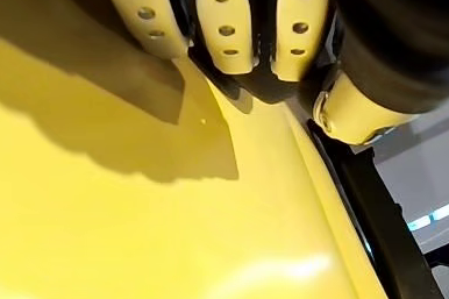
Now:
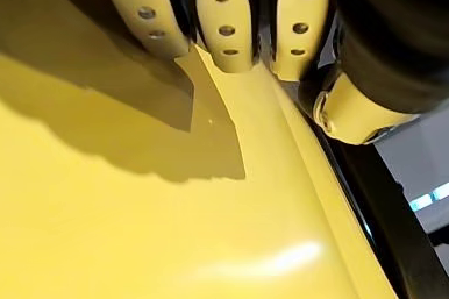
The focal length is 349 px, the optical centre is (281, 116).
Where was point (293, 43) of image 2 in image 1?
on the gripper
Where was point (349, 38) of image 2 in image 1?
on the gripper
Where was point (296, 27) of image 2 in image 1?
on the gripper
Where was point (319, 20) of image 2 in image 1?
on the gripper
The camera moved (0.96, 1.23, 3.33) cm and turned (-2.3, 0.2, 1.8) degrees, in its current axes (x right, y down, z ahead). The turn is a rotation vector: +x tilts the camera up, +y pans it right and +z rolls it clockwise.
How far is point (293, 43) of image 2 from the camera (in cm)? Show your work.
Same point in image 1: it moves with the camera, so can't triangulate
Estimated depth ≈ 9.0 cm
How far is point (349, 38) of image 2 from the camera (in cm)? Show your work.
Same point in image 1: it moves with the camera, so can't triangulate
Estimated depth ≈ 7.3 cm
